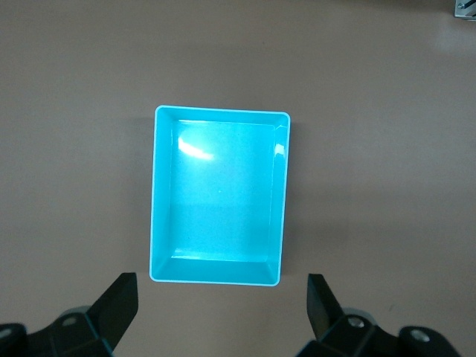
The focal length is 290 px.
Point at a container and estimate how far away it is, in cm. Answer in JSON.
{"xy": [220, 165], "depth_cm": 61.7}
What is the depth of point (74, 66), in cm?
59.4
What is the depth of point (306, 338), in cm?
64.9
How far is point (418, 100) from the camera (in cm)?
62.5
